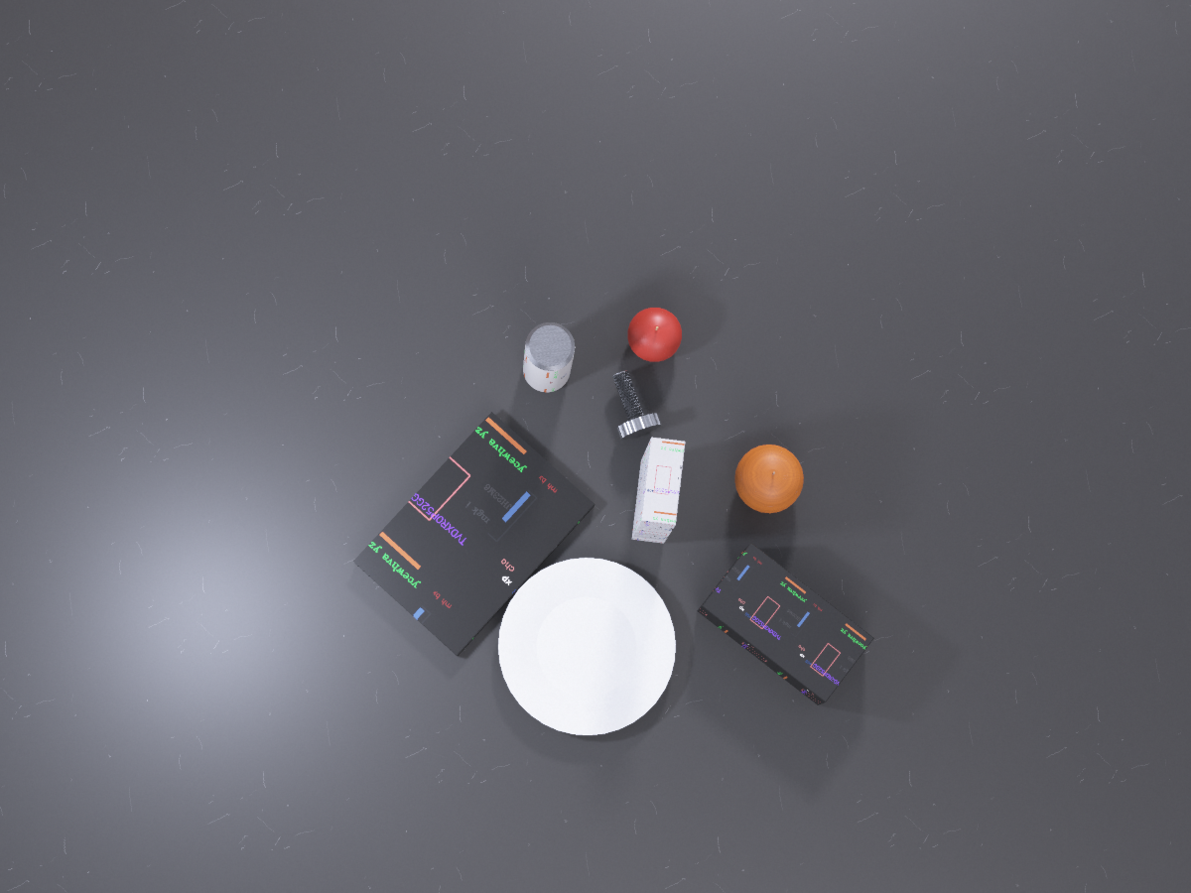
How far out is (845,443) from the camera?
2656 mm

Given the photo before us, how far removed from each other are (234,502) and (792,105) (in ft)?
2.555

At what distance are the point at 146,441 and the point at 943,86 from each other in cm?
99.3

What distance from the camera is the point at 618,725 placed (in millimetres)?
2576

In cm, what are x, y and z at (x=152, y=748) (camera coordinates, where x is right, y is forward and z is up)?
(-48.1, 256.5, -32.8)

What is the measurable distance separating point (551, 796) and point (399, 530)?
33.5 centimetres

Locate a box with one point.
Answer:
(658, 490)

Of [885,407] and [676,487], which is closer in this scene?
[676,487]

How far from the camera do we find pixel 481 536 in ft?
8.540

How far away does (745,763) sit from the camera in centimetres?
259.4

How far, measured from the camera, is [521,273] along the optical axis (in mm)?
2669

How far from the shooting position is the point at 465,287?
266.4 cm

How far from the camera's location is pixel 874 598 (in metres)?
2.630

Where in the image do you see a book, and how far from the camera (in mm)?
[473,534], 2603 mm

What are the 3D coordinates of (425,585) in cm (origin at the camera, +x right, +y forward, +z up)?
(-18.6, 259.1, -15.3)

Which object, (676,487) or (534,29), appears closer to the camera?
(676,487)

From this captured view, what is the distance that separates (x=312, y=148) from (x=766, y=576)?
0.707 meters

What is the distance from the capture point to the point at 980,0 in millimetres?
2748
